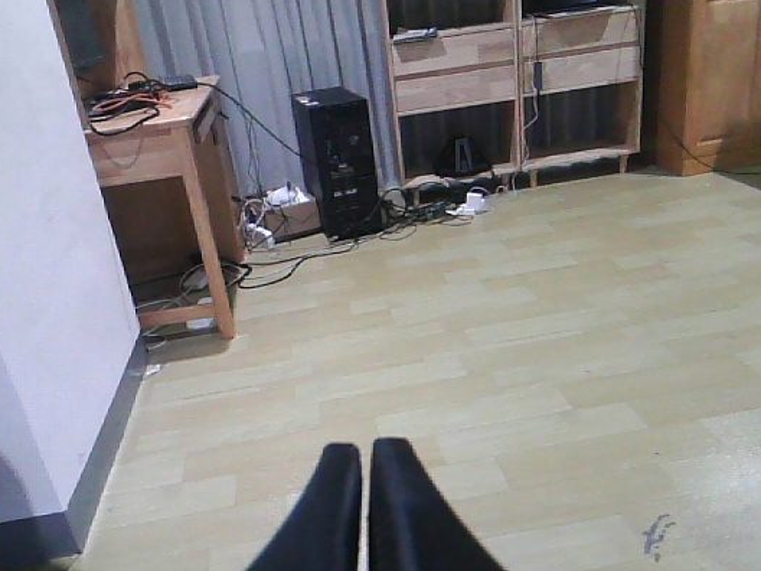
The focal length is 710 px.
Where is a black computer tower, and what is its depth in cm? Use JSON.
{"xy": [332, 117], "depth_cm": 295.6}
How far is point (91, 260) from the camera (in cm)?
191.2
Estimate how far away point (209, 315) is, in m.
2.36
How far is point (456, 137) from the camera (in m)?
3.47
